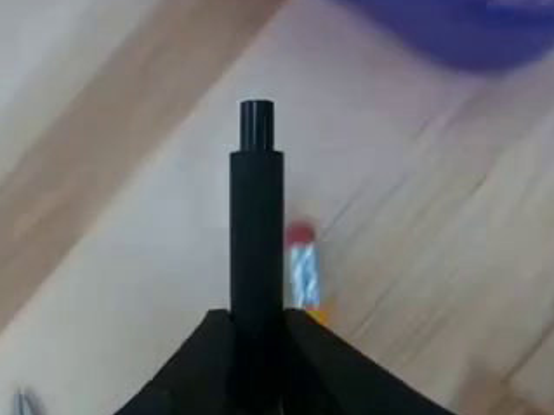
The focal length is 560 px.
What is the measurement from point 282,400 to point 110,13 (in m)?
0.106

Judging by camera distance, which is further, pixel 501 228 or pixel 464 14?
pixel 501 228

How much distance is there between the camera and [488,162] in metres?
0.135

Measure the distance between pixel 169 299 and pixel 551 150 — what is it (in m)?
0.094

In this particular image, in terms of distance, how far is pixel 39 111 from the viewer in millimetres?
143

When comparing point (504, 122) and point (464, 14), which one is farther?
point (504, 122)

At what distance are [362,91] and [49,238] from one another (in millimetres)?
86

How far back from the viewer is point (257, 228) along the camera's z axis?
97mm

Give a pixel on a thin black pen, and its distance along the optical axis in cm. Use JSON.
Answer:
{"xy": [257, 235], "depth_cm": 9.7}

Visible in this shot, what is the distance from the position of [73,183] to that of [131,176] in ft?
0.050

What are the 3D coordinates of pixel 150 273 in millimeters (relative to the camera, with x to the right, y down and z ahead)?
(-31, 16, 136)

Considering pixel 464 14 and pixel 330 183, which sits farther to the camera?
pixel 330 183

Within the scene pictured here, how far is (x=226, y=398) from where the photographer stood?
0.071 m

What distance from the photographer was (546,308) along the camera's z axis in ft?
0.426

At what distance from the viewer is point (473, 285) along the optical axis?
0.431ft

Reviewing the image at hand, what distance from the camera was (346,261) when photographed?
0.134 m

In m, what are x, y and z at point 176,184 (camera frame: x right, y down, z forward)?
(-0.025, -0.006, 0.138)

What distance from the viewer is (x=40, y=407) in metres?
0.132
